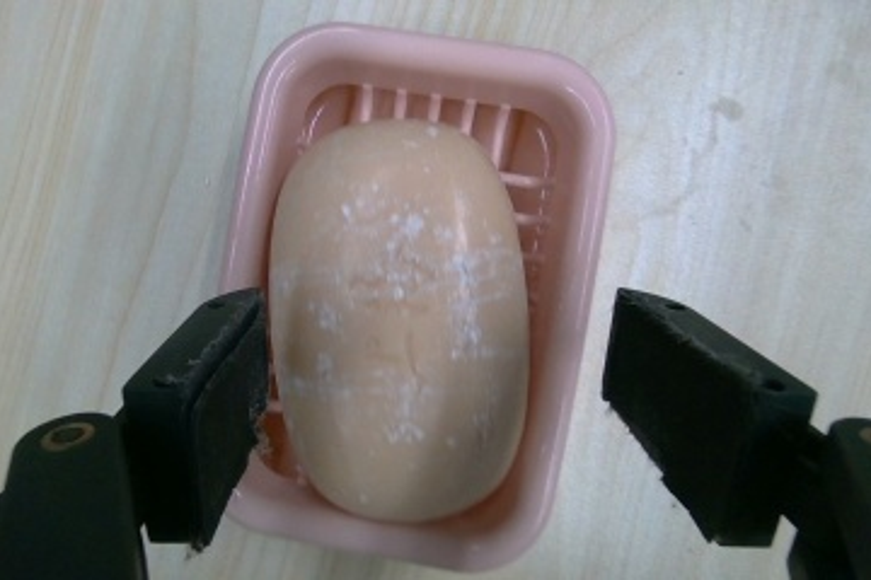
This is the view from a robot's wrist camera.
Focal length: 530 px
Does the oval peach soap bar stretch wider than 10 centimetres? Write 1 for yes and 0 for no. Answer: 0
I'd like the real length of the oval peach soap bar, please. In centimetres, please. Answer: approx. 8.9 centimetres
